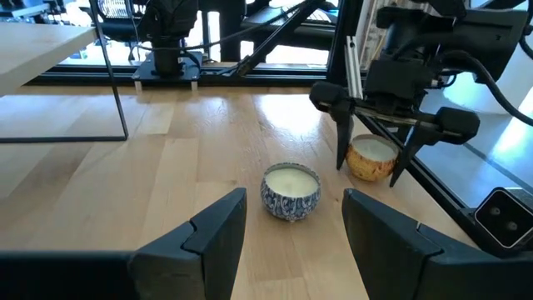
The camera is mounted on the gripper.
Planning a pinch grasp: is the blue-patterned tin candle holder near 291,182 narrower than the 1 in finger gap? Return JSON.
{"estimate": false}
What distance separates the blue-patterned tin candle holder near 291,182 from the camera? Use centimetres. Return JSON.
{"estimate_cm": 28.3}
